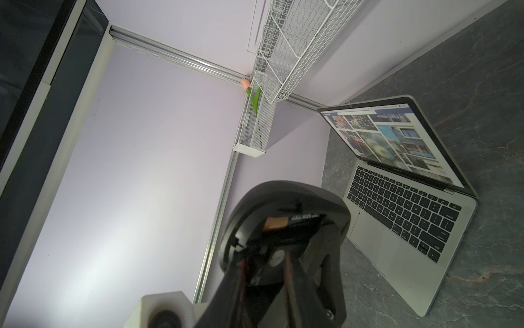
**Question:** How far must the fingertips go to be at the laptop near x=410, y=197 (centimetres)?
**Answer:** 43.2 cm

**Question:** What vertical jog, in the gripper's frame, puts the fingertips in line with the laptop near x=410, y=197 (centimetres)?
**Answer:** 15.5 cm down

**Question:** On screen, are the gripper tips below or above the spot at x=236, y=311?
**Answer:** above

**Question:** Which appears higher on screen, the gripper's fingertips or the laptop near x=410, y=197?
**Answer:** the laptop near x=410, y=197

